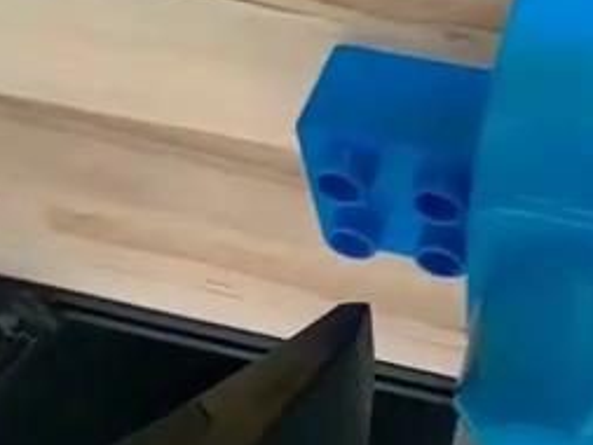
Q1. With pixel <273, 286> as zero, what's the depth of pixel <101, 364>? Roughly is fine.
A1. ~6 centimetres.

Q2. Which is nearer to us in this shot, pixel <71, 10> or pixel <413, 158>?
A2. Pixel <413, 158>.

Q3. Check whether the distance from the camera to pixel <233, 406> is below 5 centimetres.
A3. No.

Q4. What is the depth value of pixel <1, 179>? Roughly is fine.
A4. ~21 centimetres.

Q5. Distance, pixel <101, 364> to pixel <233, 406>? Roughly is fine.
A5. ~21 centimetres.

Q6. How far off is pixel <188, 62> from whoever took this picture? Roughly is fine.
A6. ~15 centimetres.

